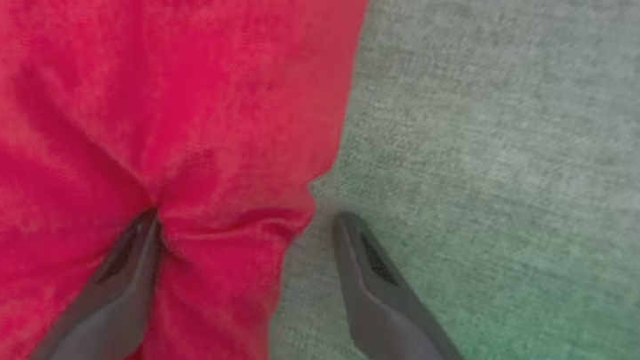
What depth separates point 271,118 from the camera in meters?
0.08

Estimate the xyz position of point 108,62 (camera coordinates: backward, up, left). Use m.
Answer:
(-0.086, 0.025, 0.045)

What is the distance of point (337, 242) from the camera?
91 mm

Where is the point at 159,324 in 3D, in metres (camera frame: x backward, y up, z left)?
(-0.089, -0.030, 0.033)

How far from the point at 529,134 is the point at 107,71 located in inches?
3.30

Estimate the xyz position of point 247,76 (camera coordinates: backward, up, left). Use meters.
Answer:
(-0.082, 0.020, 0.014)

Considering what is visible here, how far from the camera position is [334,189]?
9.0 cm

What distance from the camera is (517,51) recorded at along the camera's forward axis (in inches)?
3.41

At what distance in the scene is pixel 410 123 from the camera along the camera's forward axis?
0.09 metres

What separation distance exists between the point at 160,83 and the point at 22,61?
33 mm

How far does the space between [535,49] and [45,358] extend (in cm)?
9.8

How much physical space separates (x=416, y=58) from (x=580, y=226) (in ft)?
0.14

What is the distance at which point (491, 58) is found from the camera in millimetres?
87

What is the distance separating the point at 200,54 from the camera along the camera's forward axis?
0.08 meters

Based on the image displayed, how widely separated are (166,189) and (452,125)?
0.06 meters

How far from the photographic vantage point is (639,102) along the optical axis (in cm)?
8.5

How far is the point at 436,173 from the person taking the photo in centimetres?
8.9

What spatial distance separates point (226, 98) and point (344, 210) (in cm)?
3.2
